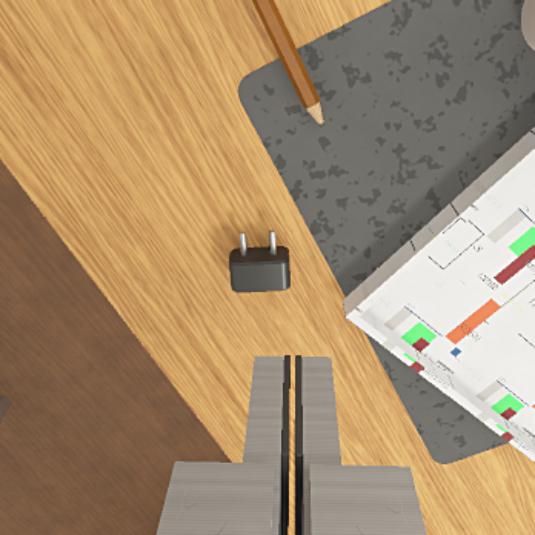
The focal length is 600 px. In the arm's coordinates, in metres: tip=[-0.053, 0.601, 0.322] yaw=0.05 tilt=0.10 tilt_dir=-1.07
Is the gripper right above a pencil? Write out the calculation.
Pencil: at (268, 11)
Going straight down, the gripper lands at: (277, 106)
Gap right in the picture ~ -0.005 m
Gap up in the picture ~ 0.055 m
Picture right, in the arm's axes = (cos(yaw), sin(yaw)) = (cos(0.05), sin(0.05)) = (0.999, 0.050)
Picture up, in the arm's axes = (-sin(yaw), cos(yaw)) = (-0.050, 0.999)
Move = gap right * picture right + gap up * picture up = -0.005 * (0.999, 0.050) + 0.055 * (-0.050, 0.999) = (-0.008, 0.055) m
Target = tip + move = (-0.053, 0.601) + (-0.008, 0.055) = (-0.061, 0.656) m
Distance to move = sqrt((-0.008)**2 + 0.055**2) = 0.056 m
Lined up (within 0.02 m)? 0.056 >= 0.02, so no
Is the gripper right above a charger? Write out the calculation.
Charger: at (259, 266)
Going straight down, the gripper lands at: (277, 106)
Gap right in the picture ~ -0.013 m
Gap up in the picture ~ -0.097 m
Picture right, in the arm's axes = (cos(yaw), sin(yaw)) = (cos(0.05), sin(0.05)) = (0.999, 0.050)
Picture up, in the arm's axes = (-sin(yaw), cos(yaw)) = (-0.050, 0.999)
Move = gap right * picture right + gap up * picture up = -0.013 * (0.999, 0.050) + (-0.097) * (-0.050, 0.999) = (-0.008, -0.098) m
Target = tip + move = (-0.053, 0.601) + (-0.008, -0.098) = (-0.061, 0.503) m
Distance to move = sqrt((-0.008)**2 + (-0.098)**2) = 0.098 m
Lined up (within 0.02 m)? 0.098 >= 0.02, so no
